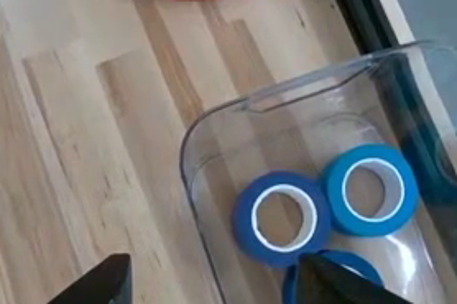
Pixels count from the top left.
### If the arm picks up objects in order from the right of the image to the left, which does it grab first, the light blue roll at (378, 158) or the dark blue roll at (280, 183)?
The light blue roll.

### If the dark blue roll at (280, 183) started tipping sideways toward the light blue roll at (378, 158), which side of the dark blue roll at (280, 183), left or right as the camera sees it, would need a brace?
Right.

